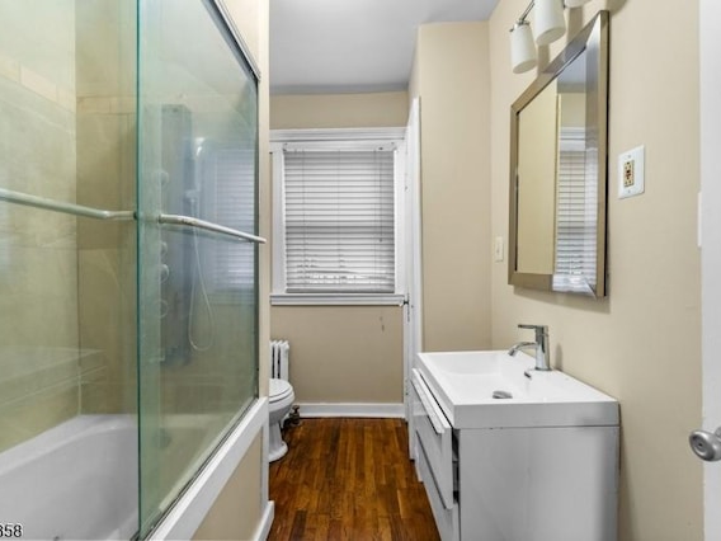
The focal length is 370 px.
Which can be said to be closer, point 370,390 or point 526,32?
point 526,32

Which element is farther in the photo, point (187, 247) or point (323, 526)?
point (323, 526)

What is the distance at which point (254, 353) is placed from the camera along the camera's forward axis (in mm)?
1592

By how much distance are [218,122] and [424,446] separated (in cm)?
143

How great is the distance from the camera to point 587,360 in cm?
122

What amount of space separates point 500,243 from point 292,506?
1.66 metres

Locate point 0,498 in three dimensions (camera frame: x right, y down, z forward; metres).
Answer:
(-0.98, 0.62, 1.01)

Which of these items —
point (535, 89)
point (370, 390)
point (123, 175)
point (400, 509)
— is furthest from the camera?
point (370, 390)

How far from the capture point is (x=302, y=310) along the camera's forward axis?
289 cm

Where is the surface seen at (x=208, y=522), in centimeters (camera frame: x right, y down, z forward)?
(-42, 70, 104)

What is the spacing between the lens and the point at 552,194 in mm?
1409

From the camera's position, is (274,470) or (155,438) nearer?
(155,438)

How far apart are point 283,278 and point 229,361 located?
5.15 ft

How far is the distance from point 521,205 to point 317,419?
6.92ft

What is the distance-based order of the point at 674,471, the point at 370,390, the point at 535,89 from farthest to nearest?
the point at 370,390, the point at 535,89, the point at 674,471

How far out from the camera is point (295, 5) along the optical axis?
1.93m

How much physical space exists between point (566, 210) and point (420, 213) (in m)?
0.85

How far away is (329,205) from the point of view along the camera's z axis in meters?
2.90

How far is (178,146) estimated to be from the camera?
42.4 inches

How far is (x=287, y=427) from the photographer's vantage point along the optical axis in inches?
106

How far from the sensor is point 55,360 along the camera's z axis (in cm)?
124

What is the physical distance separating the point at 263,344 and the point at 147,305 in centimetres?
82

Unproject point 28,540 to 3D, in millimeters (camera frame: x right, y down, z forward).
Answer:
(-903, 734, 1015)
